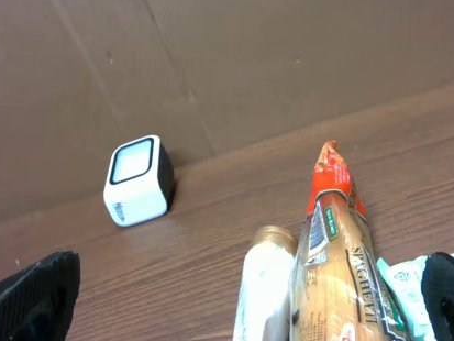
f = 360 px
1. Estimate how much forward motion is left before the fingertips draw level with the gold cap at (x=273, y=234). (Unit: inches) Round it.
8
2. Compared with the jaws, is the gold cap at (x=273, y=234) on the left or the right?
right
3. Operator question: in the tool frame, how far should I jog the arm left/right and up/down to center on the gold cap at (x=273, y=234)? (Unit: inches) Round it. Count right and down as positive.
(1, 6)
